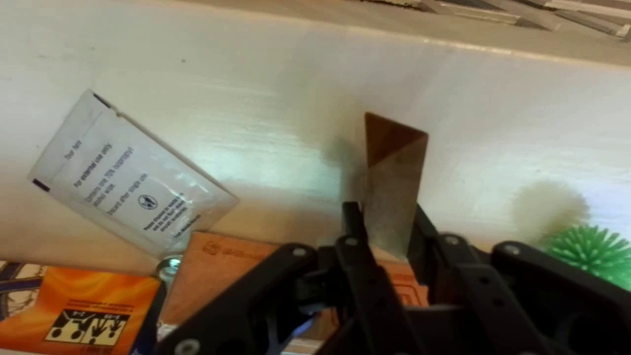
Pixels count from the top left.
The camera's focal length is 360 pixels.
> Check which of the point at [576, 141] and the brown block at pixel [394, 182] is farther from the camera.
the point at [576, 141]
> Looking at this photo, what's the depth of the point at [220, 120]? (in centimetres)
15.2 cm
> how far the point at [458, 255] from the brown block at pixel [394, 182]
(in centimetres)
3.4 cm
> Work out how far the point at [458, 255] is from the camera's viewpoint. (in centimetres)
11.9 cm
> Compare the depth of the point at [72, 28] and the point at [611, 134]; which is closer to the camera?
the point at [72, 28]
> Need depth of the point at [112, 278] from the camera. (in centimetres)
20.1 cm
